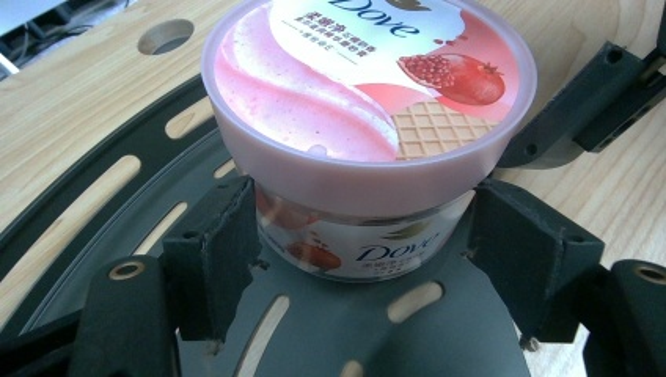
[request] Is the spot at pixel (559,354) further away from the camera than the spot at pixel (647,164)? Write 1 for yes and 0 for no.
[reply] 0
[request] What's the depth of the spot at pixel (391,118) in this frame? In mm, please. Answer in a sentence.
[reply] The spot at pixel (391,118) is at a depth of 72 millimetres.
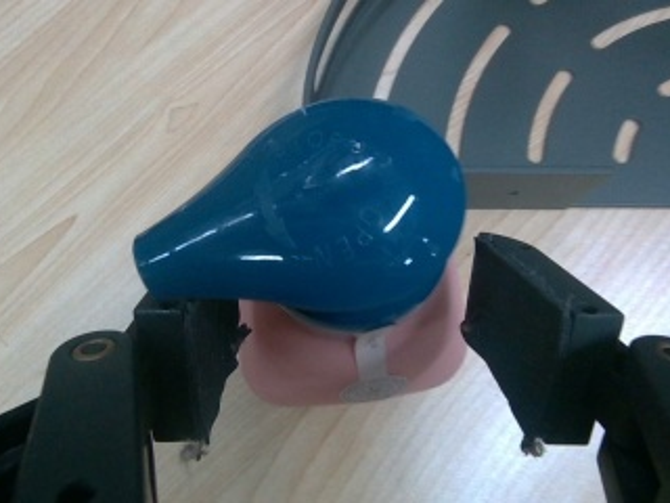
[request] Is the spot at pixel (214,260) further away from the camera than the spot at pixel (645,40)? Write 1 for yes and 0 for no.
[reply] 0
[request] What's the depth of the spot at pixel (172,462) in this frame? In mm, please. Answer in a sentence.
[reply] The spot at pixel (172,462) is at a depth of 191 millimetres.
